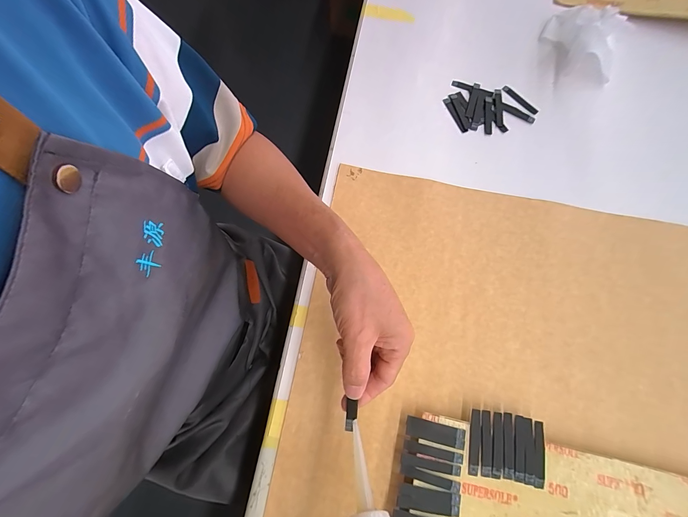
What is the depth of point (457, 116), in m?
0.43
